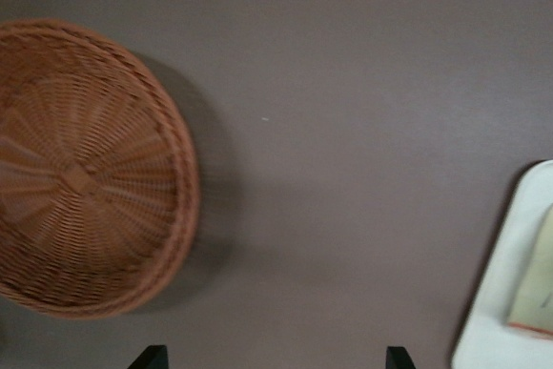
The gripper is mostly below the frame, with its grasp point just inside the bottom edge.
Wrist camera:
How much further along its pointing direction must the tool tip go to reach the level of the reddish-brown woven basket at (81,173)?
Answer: 255 mm
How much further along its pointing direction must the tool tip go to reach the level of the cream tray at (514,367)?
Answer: 230 mm
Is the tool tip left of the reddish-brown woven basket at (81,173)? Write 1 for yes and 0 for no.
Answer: 0
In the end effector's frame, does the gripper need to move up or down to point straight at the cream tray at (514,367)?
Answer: Down
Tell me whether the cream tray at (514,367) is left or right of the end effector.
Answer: Right
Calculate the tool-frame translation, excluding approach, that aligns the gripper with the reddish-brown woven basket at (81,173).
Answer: 233 mm left, 78 mm up
